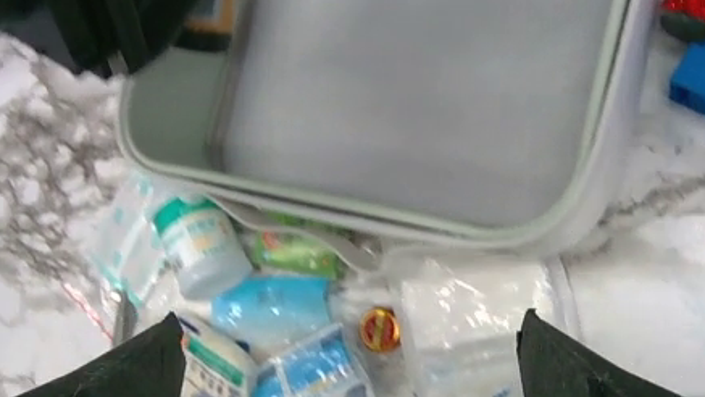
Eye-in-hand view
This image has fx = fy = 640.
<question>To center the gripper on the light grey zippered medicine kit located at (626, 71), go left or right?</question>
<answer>Right, no doubt.</answer>
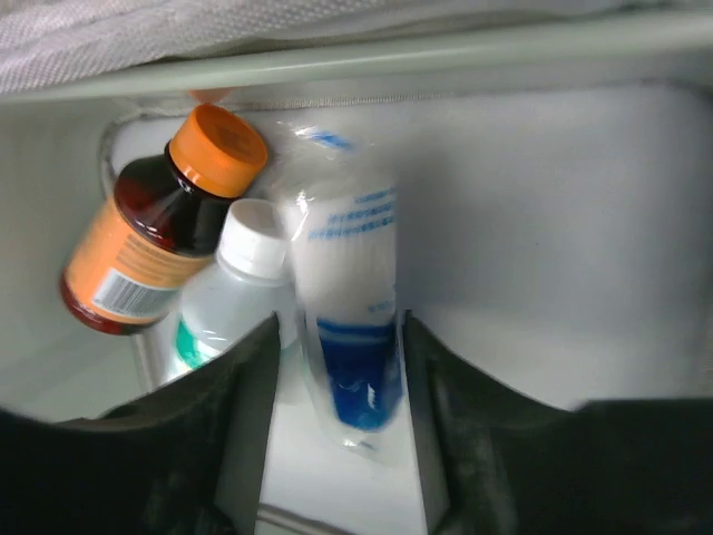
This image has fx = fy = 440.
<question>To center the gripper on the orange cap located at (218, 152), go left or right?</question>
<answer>Left, no doubt.</answer>
